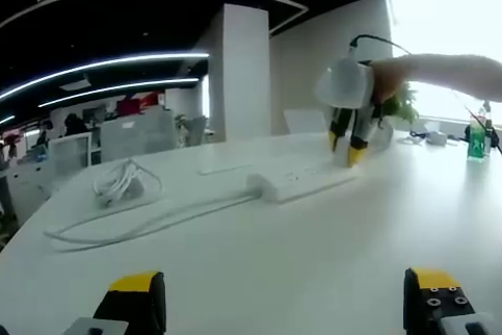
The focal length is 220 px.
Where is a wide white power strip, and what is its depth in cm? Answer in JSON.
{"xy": [283, 184], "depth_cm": 30.7}
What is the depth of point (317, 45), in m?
2.598
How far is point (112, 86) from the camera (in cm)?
341.5
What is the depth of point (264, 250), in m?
0.184
